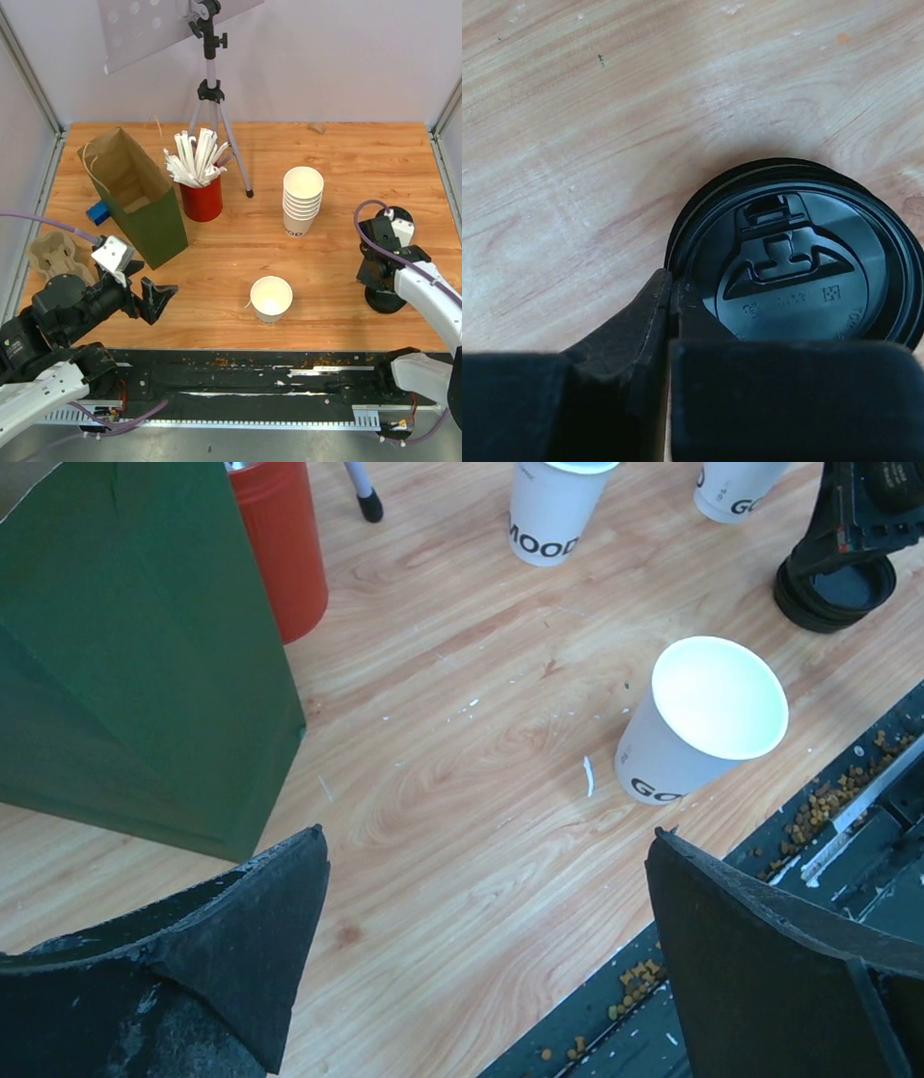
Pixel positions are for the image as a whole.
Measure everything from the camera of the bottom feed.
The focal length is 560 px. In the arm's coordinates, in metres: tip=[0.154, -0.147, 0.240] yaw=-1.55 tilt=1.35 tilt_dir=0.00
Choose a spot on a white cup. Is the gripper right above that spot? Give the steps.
White cup: pixel (706, 718)
Where the gripper would land: (441, 960)
Error right in the picture ~ 0.151 m
Error up in the picture ~ 0.134 m
Picture right, in the arm's axes = (cos(yaw), sin(yaw)) = (cos(-1.55), sin(-1.55)) = (0.021, -1.000)
Picture up, in the arm's axes = (-sin(yaw), cos(yaw)) = (1.000, 0.021)
Move = error right * picture right + error up * picture up = 0.151 * (0.021, -1.000) + 0.134 * (1.000, 0.021) = (0.137, -0.148) m
Goal = tip + move = (0.154, -0.147) + (0.137, -0.148) = (0.291, -0.295) m
Length of the move = sqrt(0.137**2 + (-0.148)**2) = 0.202 m
Lined up (within 0.02 m)? 0.202 >= 0.02, so no
